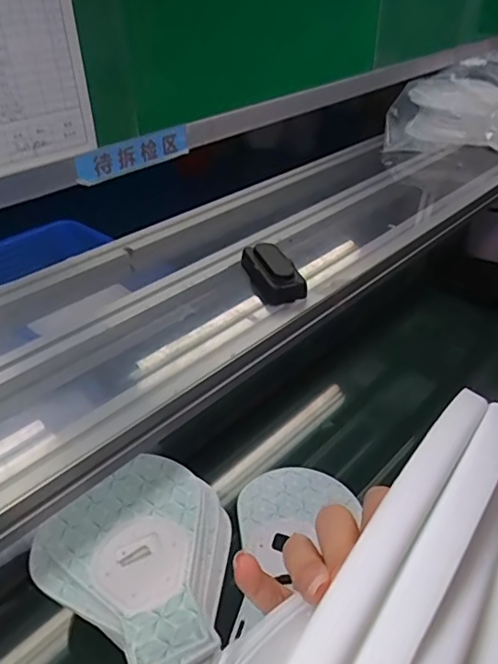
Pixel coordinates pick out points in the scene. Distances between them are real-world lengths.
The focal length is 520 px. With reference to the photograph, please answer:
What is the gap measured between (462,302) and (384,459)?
2.215 feet

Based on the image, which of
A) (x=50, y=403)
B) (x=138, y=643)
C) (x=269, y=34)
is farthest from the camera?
(x=269, y=34)

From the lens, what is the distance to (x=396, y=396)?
1.54 metres

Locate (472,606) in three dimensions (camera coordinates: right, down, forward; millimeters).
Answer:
(33, 40, 76)

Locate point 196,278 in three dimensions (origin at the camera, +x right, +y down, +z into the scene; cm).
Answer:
(-6.5, -6.6, 63.9)

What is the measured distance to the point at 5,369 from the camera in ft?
1.61

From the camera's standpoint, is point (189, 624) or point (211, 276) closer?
point (189, 624)

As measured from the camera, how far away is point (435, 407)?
5.122 feet

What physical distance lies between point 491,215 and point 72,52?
923 mm

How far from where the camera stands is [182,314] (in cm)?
57.3

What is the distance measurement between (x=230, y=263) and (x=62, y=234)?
634 mm

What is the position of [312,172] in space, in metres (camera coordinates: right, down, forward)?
(0.124, -0.310, 1.007)

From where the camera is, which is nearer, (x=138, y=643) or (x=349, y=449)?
(x=138, y=643)

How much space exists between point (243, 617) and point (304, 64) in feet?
3.46

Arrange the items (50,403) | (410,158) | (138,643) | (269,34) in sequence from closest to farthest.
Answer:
(138,643) < (50,403) < (410,158) < (269,34)

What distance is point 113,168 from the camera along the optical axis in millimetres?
486

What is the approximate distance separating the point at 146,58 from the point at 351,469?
1428 millimetres

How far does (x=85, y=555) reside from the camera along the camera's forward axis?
0.56 m

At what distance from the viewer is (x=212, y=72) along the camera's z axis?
1376 millimetres

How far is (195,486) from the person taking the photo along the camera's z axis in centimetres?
62.8

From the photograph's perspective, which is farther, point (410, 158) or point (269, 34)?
point (269, 34)

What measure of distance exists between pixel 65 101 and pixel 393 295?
37.07 inches

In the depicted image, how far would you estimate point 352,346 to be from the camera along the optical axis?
1.40 metres
